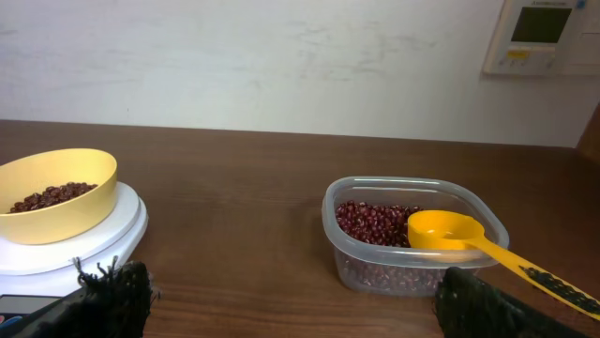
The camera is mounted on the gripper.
The white scale located at (38,272) sideways from the fingers: how far? Answer: 22.8 cm left
left or right for the pale yellow bowl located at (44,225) Answer: left
Ignoring left-right and up-down, how far ahead of the fingers along the tool axis is the white scale located at (38,272)? Answer: 12.9 cm
Robot, how far forward along the tool axis is the pale yellow bowl from your fingertips? Answer: 14.3 cm
